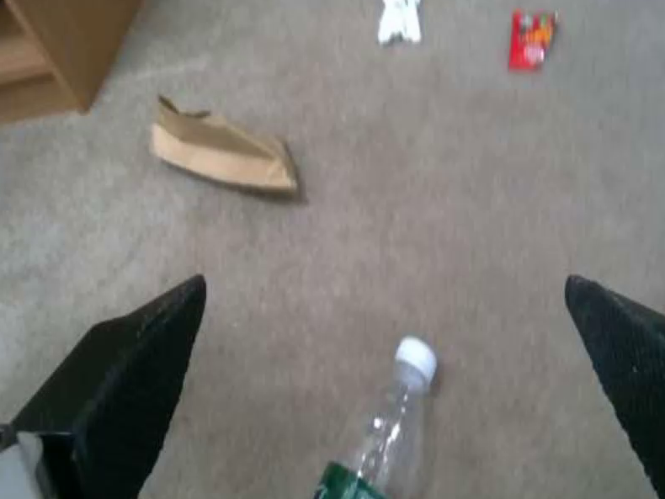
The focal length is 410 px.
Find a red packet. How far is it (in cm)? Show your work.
Pixel: (530, 40)
Endpoints: (510, 39), (552, 43)
Apparent size = √((552 − 510)² + (43 − 39)²) = 42 px
True size ≈ 4.7 cm
Distance = focal length × true size ÷ apparent size = 410 × 4.7 ÷ 42 = 45.9 cm
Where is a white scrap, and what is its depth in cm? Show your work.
Pixel: (399, 10)
Endpoints: (381, 13), (418, 13)
Apparent size = 418 − 381 = 37 px
True size ≈ 5.2 cm
Distance = focal length × true size ÷ apparent size = 410 × 5.2 ÷ 37 = 57.6 cm
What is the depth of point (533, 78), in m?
0.45
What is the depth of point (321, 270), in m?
0.39
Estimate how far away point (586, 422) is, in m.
0.29
